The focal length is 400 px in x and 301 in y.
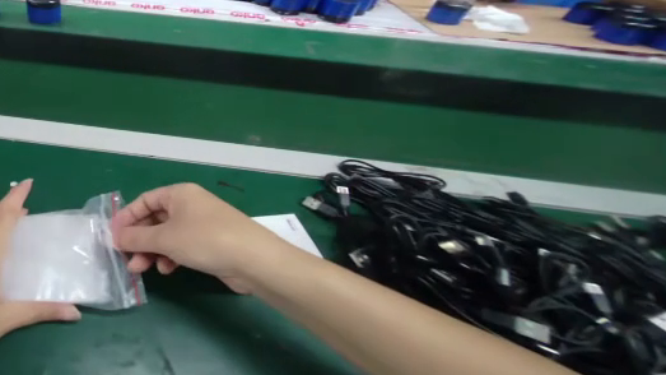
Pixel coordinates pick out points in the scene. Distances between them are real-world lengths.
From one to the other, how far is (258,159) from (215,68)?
21.0cm

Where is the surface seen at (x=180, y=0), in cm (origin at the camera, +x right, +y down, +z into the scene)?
(-23.3, -45.4, 68.3)

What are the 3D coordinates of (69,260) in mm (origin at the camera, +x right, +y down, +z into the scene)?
(-163, 77, 262)

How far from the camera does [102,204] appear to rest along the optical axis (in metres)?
0.29

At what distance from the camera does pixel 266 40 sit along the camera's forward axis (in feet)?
2.21

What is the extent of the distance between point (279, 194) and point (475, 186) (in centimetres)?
21.3

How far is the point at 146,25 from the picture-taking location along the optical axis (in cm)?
60.1

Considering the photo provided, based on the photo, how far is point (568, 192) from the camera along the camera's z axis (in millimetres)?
605

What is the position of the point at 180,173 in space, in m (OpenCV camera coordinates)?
(-0.129, -0.005, 0.395)

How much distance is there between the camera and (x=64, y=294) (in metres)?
0.25

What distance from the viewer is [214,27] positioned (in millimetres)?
661

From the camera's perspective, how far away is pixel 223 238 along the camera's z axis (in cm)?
24.5

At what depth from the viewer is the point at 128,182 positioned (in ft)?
1.18

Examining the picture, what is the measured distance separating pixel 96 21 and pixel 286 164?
462mm

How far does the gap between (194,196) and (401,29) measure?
0.75 meters

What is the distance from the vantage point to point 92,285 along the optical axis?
10.48 inches
